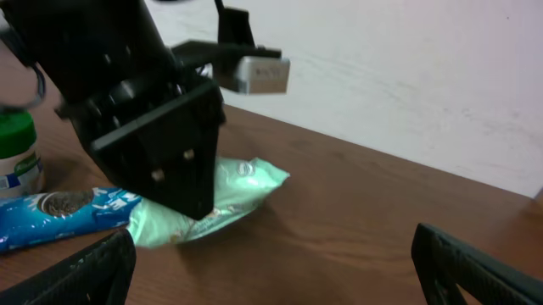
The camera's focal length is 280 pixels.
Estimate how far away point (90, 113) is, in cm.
12.4
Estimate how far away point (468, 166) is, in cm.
59.9
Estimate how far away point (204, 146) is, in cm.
15.9
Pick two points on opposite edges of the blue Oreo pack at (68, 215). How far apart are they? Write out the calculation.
Physical size ≈ 4.2 cm
Endpoints: (66, 192), (71, 235)
Size in the image = √((71 − 66)² + (235 − 192)²) = 43 px
